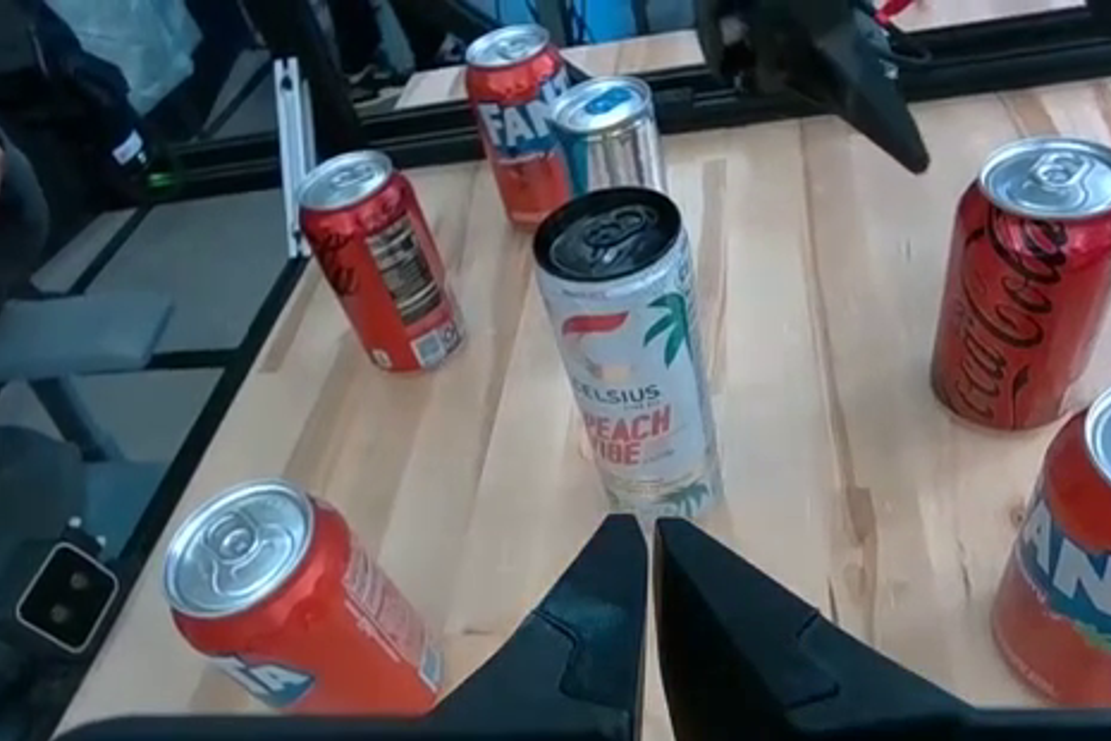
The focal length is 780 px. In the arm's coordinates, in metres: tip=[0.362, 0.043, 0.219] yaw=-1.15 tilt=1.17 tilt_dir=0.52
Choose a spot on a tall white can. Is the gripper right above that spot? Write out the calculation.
Tall white can: pixel (629, 347)
Spot straight below the gripper: below the picture
Offset right in the picture ≈ -0.017 m
Offset up in the picture ≈ 0.156 m
Picture right, in the arm's axes = (cos(yaw), sin(yaw)) = (cos(-1.15), sin(-1.15)) = (0.408, -0.913)
Picture up, in the arm's axes = (-sin(yaw), cos(yaw)) = (0.913, 0.408)
Move = offset right * picture right + offset up * picture up = -0.017 * (0.408, -0.913) + 0.156 * (0.913, 0.408) = (0.135, 0.079) m
Target = tip + move = (0.362, 0.043) + (0.135, 0.079) = (0.497, 0.122) m
Length of the move = sqrt(0.135^2 + 0.079^2) = 0.156 m
Lined up (within 0.02 m)? 0.156 >= 0.02, so no
